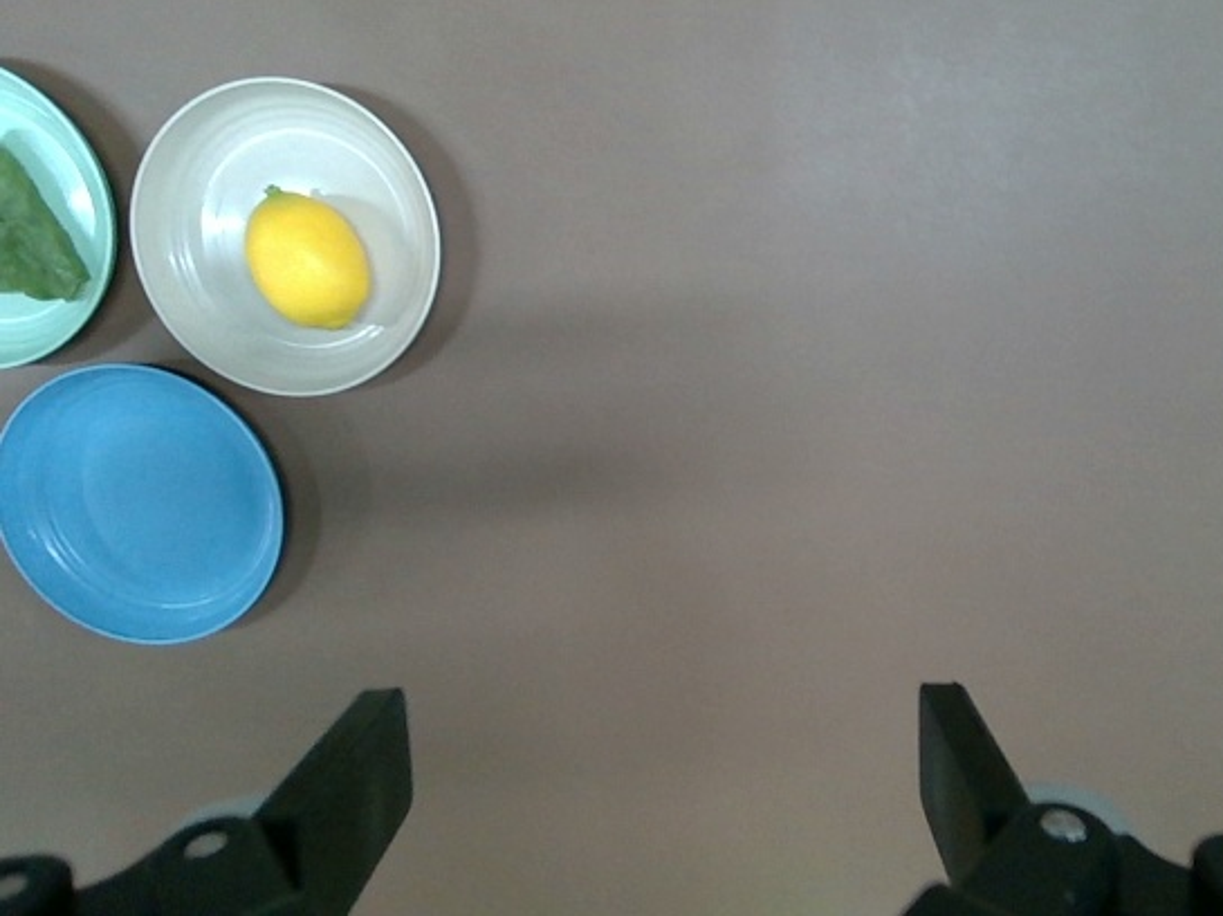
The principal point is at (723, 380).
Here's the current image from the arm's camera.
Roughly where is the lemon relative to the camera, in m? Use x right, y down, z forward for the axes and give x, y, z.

(-0.244, -0.070, 0.506)

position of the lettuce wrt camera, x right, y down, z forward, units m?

(-0.438, -0.089, 0.547)

